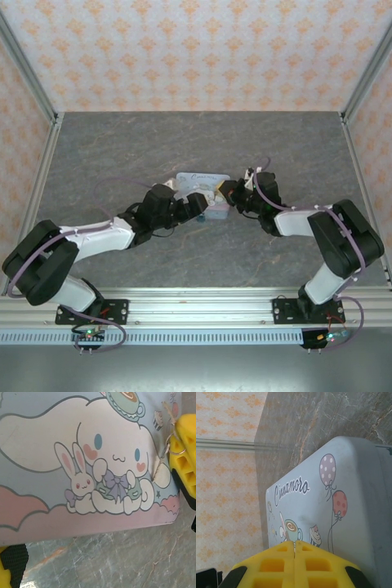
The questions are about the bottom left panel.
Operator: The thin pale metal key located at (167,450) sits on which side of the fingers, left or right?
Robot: Right
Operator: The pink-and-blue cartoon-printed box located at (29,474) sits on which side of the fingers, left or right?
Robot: Left
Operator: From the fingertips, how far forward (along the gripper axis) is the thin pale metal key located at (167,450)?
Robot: 0.073 m
